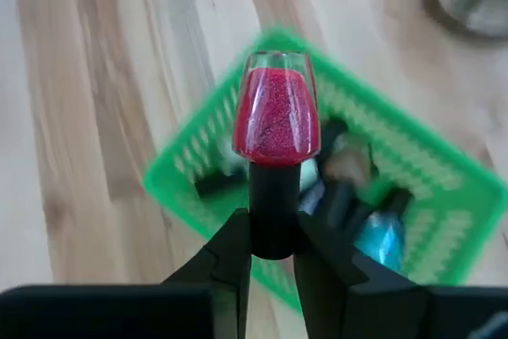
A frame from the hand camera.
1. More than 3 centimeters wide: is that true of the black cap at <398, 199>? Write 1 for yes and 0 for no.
0
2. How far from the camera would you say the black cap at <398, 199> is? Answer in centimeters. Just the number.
18
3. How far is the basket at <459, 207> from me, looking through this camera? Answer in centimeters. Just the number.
16
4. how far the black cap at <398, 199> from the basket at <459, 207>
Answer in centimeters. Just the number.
3
